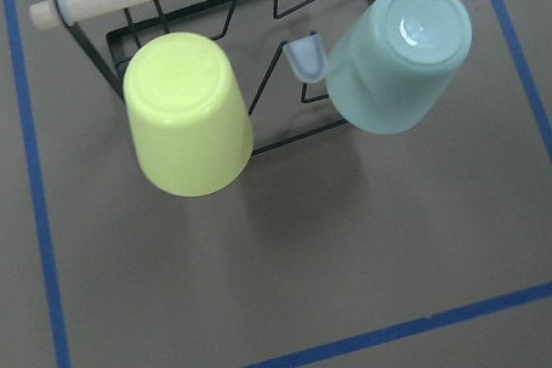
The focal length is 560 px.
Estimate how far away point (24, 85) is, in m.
0.464
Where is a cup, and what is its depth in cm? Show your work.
Location: (393, 64)
Edge pixels: (358, 20), (440, 92)
Size in the image = √((440 − 358)² + (92 − 20)²) = 109 px
Actual size ≈ 6.3 cm
Distance from the camera = focal length × actual size / size in the image = 560 × 6.3 / 109 = 32.4 cm
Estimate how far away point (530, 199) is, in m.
0.440
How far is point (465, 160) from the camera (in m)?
0.448
